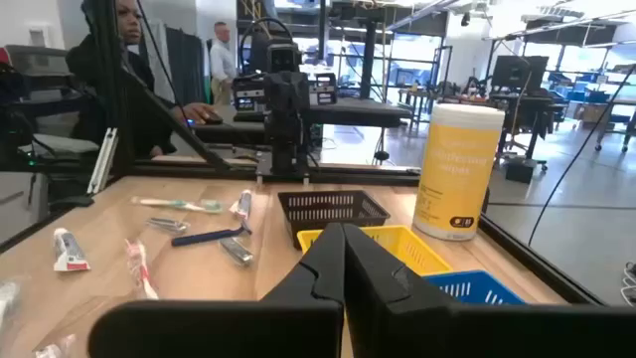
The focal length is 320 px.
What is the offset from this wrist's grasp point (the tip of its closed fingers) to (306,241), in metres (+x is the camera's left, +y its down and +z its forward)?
(0.022, 0.056, 0.295)

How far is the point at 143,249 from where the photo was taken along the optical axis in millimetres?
430

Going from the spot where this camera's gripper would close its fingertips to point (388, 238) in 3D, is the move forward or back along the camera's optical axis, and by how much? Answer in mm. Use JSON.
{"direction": "forward", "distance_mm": 339}

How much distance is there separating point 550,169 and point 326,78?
433.7 centimetres

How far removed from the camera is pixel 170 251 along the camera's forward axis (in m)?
0.45

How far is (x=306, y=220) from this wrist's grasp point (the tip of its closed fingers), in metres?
0.44

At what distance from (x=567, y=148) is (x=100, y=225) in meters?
5.55

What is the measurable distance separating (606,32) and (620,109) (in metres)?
1.15

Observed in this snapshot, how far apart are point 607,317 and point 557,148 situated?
5.56 m

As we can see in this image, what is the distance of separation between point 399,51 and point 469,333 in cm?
511.2

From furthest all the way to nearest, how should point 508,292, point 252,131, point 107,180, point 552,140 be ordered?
point 552,140
point 252,131
point 107,180
point 508,292

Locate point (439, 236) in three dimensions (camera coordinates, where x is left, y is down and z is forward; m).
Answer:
(-0.206, 0.090, 0.534)

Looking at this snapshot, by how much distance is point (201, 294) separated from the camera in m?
0.37

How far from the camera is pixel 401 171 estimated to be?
0.85 metres

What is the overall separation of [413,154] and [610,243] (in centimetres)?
174.1

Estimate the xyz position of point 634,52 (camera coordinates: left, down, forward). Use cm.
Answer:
(-406.6, -164.8, 409.2)

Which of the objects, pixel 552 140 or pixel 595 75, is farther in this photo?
pixel 552 140

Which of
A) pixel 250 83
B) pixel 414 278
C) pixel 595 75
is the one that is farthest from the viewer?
pixel 595 75

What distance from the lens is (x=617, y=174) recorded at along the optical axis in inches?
170.71

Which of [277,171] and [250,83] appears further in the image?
[277,171]

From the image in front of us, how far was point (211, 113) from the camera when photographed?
1.13 m

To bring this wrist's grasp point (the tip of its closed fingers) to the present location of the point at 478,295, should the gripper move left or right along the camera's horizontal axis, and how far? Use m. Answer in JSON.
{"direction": "right", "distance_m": 0.164}

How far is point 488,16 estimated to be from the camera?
4.42 metres

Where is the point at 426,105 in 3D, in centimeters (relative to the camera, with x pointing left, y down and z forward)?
(-155.1, -105.5, 448.7)

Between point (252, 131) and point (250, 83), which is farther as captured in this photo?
point (252, 131)

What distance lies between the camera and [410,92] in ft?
14.68

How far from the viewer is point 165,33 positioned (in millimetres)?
4767
